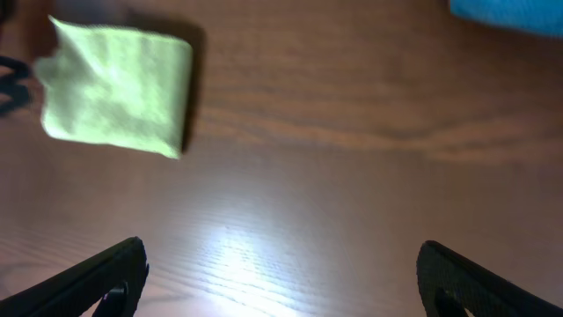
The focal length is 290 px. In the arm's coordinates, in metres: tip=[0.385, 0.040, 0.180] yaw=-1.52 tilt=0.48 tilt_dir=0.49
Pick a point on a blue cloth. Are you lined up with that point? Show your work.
Blue cloth: pixel (532, 16)
Spot straight below the gripper: (321, 192)
Offset right in the picture ≈ 0.160 m
Offset up in the picture ≈ 0.142 m
Picture right, in the arm's axes = (cos(yaw), sin(yaw)) = (cos(-1.52), sin(-1.52)) = (0.051, -0.999)
Picture up, in the arm's axes = (-sin(yaw), cos(yaw)) = (0.999, 0.051)
Move = offset right × picture right + offset up × picture up = 0.160 × (0.051, -0.999) + 0.142 × (0.999, 0.051) = (0.150, -0.153) m
Goal = tip + move = (0.385, 0.040) + (0.150, -0.153) = (0.535, -0.113) m
Distance to move = √(0.150² + (-0.153)²) = 0.214 m
Lined up (within 0.02 m)? 0.214 ≥ 0.02, so no
